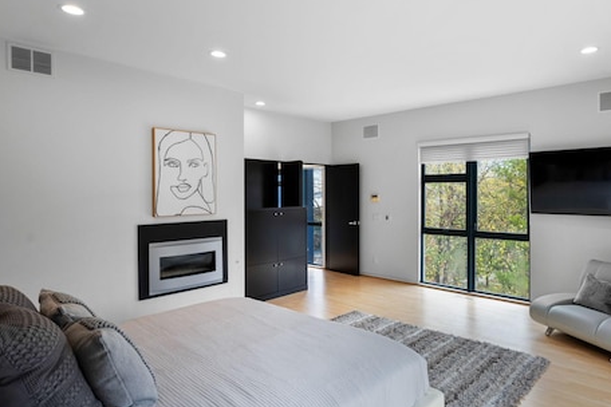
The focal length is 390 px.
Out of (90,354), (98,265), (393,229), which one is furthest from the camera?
(393,229)

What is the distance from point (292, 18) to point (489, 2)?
55.5 inches

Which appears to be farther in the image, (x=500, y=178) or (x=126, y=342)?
(x=500, y=178)

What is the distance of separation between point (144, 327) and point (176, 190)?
2.14 metres

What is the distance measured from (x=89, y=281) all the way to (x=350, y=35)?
132 inches

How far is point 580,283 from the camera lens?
4.25 metres

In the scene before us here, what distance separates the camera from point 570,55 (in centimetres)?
346

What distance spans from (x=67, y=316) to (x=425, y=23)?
292 cm

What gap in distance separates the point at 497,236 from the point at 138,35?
4858mm

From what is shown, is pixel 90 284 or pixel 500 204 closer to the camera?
pixel 90 284

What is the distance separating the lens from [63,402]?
4.48 feet

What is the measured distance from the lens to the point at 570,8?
8.42 feet

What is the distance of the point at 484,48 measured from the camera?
11.1 ft

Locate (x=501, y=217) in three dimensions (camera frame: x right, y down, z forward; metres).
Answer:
(2.77, 0.20, 5.24)

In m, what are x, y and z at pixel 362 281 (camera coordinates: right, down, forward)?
(0.98, 1.30, 6.53)

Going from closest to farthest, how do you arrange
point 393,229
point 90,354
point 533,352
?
point 90,354
point 533,352
point 393,229

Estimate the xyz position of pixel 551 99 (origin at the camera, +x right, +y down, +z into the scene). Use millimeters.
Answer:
(3105, -1312, 4593)

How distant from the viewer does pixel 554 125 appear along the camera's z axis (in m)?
4.59

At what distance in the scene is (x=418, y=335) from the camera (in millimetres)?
3983

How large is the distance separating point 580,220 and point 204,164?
4.57m

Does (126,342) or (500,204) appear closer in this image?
(126,342)

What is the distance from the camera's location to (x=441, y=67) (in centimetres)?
395

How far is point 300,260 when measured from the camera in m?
6.21
